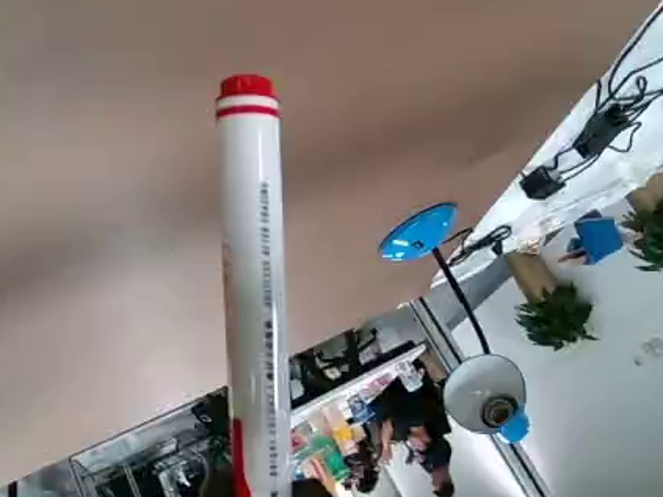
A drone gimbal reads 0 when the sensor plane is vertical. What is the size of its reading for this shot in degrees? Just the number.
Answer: 19
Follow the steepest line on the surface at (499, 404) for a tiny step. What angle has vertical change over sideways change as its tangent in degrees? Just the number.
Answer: 58
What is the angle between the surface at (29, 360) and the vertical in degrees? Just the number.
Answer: 90
